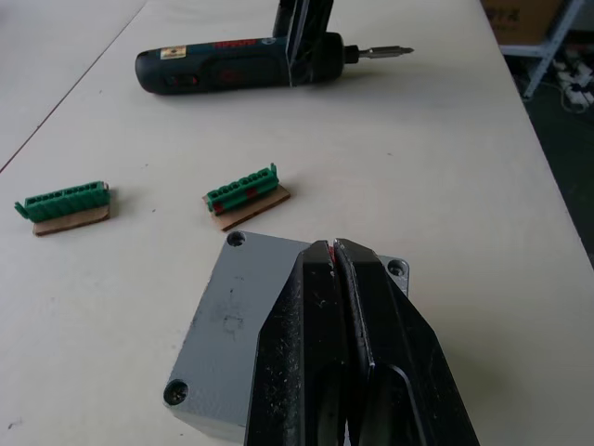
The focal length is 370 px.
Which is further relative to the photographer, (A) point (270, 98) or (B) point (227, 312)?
(A) point (270, 98)

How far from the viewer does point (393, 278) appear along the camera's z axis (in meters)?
0.13

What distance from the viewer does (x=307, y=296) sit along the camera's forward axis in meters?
0.07

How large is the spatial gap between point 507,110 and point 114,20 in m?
0.41

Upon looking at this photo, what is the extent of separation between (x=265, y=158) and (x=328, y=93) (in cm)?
9.1

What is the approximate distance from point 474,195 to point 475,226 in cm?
2.6

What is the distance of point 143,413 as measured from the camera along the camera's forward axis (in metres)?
0.16

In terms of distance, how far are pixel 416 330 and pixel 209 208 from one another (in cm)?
17.9

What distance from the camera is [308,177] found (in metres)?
0.25

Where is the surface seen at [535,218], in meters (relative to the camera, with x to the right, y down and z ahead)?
(0.150, -0.002, 0.230)

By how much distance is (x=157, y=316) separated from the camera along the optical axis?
0.19 meters

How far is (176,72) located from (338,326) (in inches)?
11.30

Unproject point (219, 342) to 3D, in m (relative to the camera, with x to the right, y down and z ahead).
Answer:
(-0.028, 0.042, 0.128)

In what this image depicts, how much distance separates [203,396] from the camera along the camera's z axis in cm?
11.7

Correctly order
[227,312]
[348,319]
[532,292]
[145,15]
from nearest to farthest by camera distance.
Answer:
[348,319] < [227,312] < [532,292] < [145,15]

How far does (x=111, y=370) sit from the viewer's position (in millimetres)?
174

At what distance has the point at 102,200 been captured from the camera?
0.751ft

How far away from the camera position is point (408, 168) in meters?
0.26

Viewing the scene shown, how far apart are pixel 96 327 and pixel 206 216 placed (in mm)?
86

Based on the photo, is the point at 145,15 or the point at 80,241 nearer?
the point at 80,241

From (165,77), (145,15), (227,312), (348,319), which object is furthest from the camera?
(145,15)

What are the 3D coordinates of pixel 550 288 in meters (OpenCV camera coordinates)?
(0.139, 0.037, 0.200)

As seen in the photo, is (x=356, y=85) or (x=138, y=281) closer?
(x=138, y=281)
